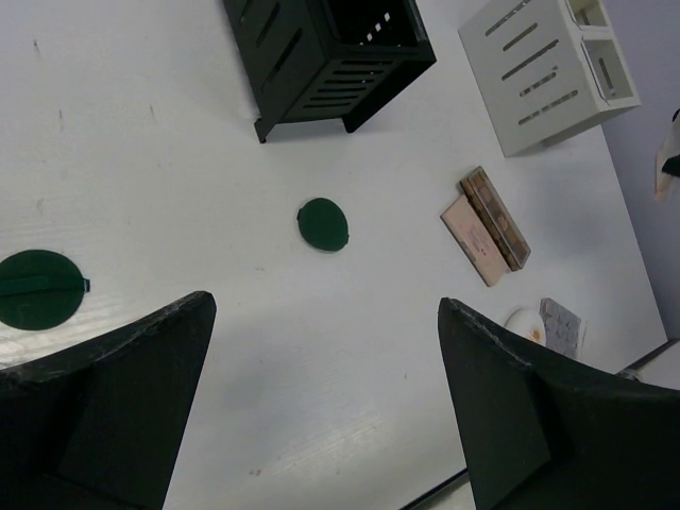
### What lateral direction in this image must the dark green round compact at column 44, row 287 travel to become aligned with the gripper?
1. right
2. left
1. right

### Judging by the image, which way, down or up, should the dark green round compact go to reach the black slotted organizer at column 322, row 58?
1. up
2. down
1. up

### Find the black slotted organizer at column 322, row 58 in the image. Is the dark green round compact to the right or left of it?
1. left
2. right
1. left

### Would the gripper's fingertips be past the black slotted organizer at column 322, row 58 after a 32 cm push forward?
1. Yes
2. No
1. Yes

